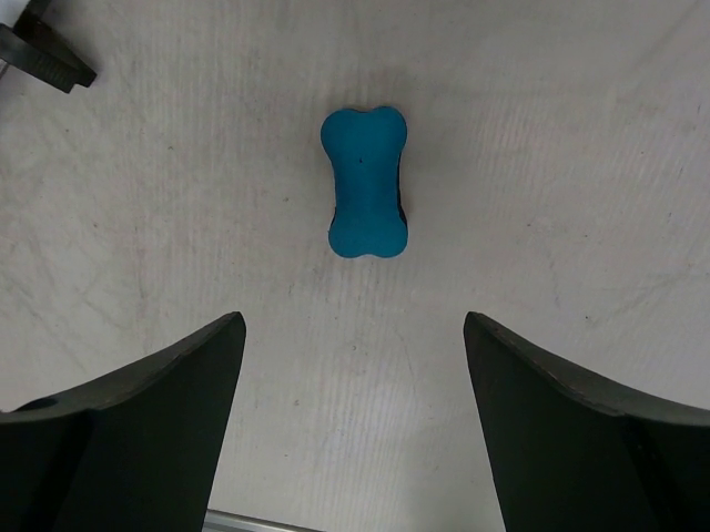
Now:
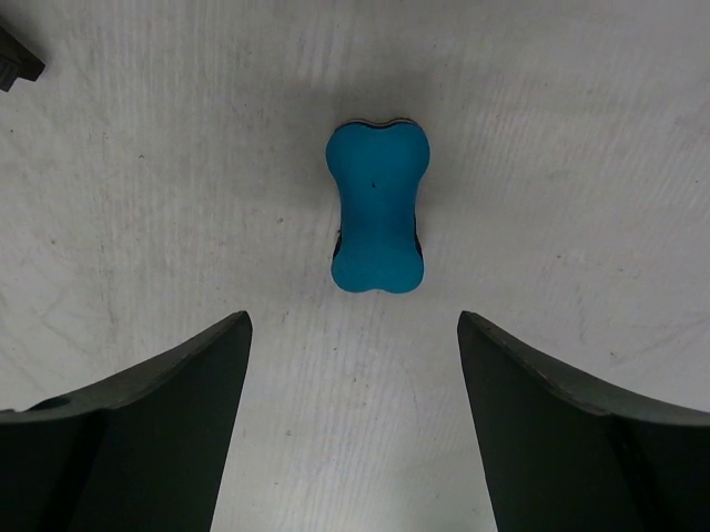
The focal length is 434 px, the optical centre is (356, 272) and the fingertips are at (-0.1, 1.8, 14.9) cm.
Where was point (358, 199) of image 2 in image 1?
[349, 173]
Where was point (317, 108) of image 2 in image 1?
[314, 101]
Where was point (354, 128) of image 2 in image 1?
[343, 112]
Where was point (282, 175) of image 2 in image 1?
[286, 159]
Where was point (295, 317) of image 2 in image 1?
[300, 288]
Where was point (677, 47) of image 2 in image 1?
[611, 37]
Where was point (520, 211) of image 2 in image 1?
[491, 184]
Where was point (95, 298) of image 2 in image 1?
[128, 276]
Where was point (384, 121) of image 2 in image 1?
[369, 107]
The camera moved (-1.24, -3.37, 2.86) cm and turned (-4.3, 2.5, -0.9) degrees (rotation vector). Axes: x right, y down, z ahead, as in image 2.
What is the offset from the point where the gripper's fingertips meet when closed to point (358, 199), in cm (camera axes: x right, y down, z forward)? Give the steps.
Same point in image 1: (349, 173)
Lens distortion: small
Corrected for the turn = (349, 173) rotated by (4.3, -2.5, 0.9) degrees = (332, 138)
Disparity in y = 138 - 199 = -61 px
Pixels from centre = 138 - 272 = -134 px
Depth = (focal length * move down - pixels from centre * move ahead) / disparity = (434 * (-3.37) - (-134) * 2.86) / (-61) = (-1462.58 - (-383.24)) / (-61) = -1079.34 / (-61) = 17.7 cm
Right of the camera = (x - centre x) * depth / focal length = (358 - 356) * 17.7 / 434 = 0.1 cm
Down from the camera = (y - centre y) * depth / focal length = (199 - 272) * 17.7 / 434 = -3.0 cm
From the fingertips = (right, down, depth) - fingertips = (0.1, -3.0, 17.7) - (-0.1, 1.8, 14.9) = (0.2, -4.8, 2.8) cm
Between the fingers? no
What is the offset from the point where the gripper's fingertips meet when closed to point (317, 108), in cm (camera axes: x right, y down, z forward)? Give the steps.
Same point in image 1: (314, 101)
Lens distortion: small
Corrected for the turn = (314, 101) rotated by (4.3, -2.5, 0.9) degrees = (296, 60)
Disparity in y = 60 - 108 = -48 px
Pixels from centre = 60 - 272 = -212 px
Depth = (focal length * move down - pixels from centre * move ahead) / disparity = (434 * (-3.37) - (-212) * 2.86) / (-48) = (-1462.58 - (-606.32)) / (-48) = -856.26 / (-48) = 17.8 cm
Right of the camera = (x - centre x) * depth / focal length = (317 - 356) * 17.8 / 434 = -1.6 cm
Down from the camera = (y - centre y) * depth / focal length = (108 - 272) * 17.8 / 434 = -6.7 cm
From the fingertips = (right, down, depth) - fingertips = (-1.6, -6.7, 17.8) - (-0.1, 1.8, 14.9) = (-1.5, -8.5, 2.9) cm
Between the fingers? no
